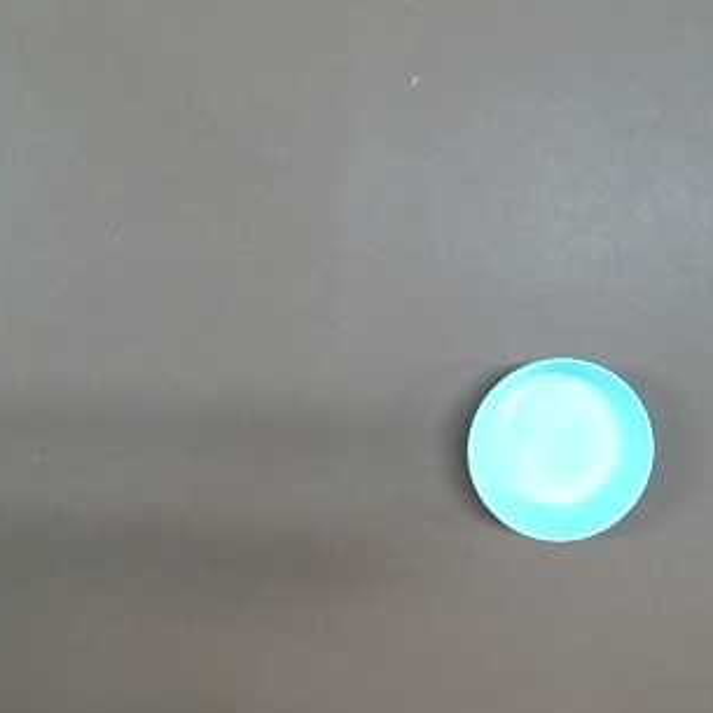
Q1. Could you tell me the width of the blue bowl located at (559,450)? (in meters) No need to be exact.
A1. 0.12

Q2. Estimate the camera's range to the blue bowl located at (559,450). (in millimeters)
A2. 627

